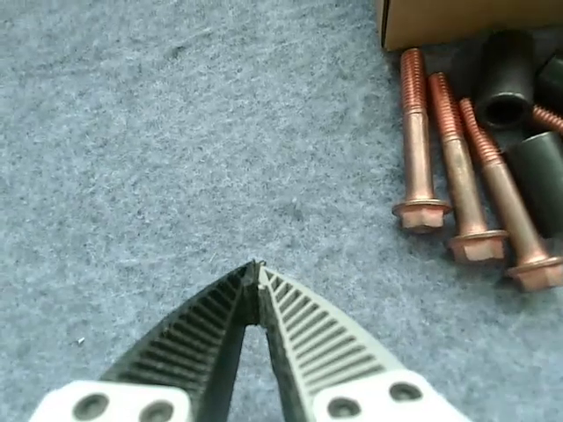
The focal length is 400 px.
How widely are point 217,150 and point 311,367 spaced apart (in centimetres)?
11.3

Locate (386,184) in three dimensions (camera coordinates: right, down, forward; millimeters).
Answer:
(42, -10, 157)

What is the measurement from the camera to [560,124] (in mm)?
142

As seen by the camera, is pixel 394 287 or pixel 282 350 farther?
pixel 394 287

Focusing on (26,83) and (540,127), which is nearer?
(540,127)

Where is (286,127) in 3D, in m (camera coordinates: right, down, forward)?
(0.002, -0.036, 0.170)

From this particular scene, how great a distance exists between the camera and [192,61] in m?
0.185

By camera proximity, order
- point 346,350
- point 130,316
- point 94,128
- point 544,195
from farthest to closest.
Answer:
point 94,128
point 130,316
point 544,195
point 346,350

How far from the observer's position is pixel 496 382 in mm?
137

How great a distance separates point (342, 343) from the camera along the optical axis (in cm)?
9.2

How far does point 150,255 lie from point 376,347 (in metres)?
0.113

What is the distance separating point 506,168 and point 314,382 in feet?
0.352

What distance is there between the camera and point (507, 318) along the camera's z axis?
0.461 ft

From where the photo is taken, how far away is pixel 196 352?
9.0 cm

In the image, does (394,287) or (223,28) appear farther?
(223,28)

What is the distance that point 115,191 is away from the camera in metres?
0.181

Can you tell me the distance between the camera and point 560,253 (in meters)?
0.141

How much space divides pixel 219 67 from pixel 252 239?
8.1 centimetres

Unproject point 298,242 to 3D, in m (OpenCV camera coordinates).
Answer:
(0.007, 0.013, 0.160)

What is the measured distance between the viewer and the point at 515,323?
0.458 ft

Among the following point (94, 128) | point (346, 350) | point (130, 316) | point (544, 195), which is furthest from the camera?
point (94, 128)

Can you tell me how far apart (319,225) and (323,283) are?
0.075 ft

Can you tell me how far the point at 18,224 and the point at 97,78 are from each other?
7.9 centimetres
